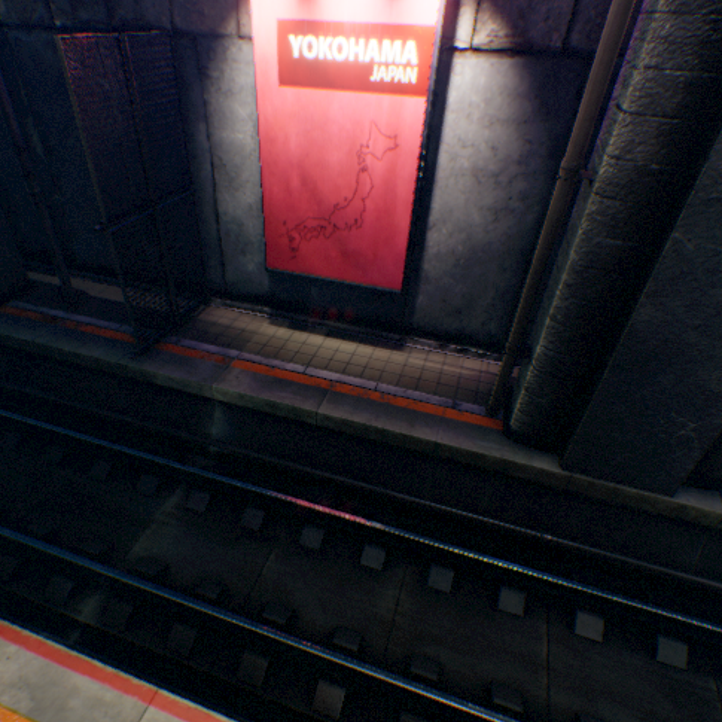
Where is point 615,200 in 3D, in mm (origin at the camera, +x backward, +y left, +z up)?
(-5611, -2774, 1737)

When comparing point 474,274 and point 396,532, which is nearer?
point 396,532

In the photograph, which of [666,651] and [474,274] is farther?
[474,274]

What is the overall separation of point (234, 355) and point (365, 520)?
4081mm

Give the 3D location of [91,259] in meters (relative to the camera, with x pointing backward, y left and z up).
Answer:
(-11.21, 6.48, 2.39)

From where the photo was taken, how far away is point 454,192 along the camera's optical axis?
826cm

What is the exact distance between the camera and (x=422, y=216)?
859 cm

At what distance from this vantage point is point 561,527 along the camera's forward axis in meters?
7.50

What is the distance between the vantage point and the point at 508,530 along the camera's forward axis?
7.68m

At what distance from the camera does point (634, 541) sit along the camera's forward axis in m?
7.30

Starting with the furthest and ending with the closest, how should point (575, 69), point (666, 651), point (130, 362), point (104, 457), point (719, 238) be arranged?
point (130, 362), point (104, 457), point (575, 69), point (666, 651), point (719, 238)

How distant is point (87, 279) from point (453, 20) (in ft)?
30.9

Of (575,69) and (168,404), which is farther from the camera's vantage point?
(168,404)

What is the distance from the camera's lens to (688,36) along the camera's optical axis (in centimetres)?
478

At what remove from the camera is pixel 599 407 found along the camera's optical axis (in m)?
6.53

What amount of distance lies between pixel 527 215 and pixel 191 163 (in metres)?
6.22

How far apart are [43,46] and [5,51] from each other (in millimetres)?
975

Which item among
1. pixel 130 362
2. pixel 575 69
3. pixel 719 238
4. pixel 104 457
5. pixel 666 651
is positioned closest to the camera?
pixel 719 238

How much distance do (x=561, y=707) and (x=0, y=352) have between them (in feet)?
38.3

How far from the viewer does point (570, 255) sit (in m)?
6.19

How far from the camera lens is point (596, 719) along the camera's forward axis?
217 inches

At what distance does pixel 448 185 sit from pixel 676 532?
6.37 m

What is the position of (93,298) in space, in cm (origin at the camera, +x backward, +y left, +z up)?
(-1059, 613, 139)
